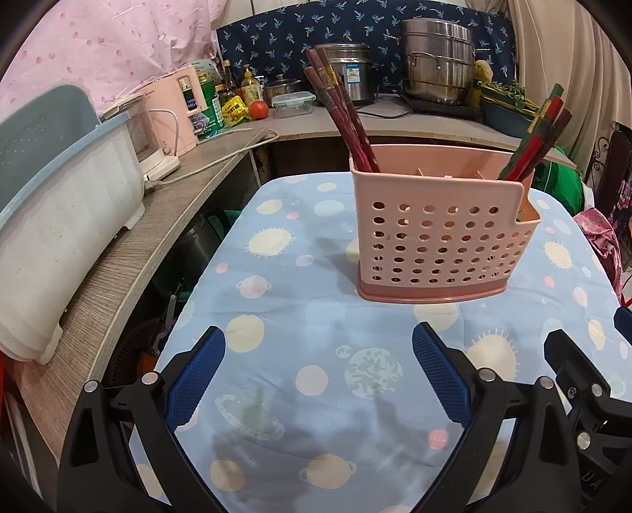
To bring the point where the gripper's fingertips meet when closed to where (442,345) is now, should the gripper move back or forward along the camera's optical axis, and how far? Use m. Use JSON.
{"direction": "back", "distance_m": 0.043}

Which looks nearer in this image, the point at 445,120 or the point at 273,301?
the point at 273,301

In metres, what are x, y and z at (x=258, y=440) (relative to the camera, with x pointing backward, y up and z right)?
(-0.164, -0.163, -0.051)

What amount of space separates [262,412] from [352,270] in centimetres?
18.6

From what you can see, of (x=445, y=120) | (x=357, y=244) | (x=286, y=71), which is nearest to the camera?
(x=357, y=244)

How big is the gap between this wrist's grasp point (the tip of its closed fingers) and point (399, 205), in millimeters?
103

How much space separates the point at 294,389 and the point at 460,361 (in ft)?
0.542

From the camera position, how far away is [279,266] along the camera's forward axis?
310mm

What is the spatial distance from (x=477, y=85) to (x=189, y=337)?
1.086 m

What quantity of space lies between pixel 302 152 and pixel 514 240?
0.700 metres

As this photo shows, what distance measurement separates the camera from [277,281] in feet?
0.957

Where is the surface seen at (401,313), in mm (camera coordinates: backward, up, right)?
(-236, -59, 88)

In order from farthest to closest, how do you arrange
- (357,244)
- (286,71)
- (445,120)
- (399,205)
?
(286,71), (445,120), (357,244), (399,205)

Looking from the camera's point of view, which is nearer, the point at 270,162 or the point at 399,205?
the point at 399,205

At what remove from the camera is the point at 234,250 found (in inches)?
13.56

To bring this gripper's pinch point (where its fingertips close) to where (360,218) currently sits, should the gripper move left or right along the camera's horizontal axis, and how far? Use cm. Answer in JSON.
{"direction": "right", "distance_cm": 3.5}

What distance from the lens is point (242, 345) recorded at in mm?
236

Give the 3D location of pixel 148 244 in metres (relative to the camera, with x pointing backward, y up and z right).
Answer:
(-0.279, 0.016, -0.233)

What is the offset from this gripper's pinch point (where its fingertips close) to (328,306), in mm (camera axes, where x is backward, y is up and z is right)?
(-127, -20, 12)

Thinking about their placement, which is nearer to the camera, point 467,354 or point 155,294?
point 467,354

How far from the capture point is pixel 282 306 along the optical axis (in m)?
0.265

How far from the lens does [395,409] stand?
0.170 meters

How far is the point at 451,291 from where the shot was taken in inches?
8.95

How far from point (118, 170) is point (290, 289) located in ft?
1.014

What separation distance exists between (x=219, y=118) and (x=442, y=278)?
813mm

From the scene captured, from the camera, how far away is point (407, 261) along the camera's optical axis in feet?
0.683

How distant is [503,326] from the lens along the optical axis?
0.196m
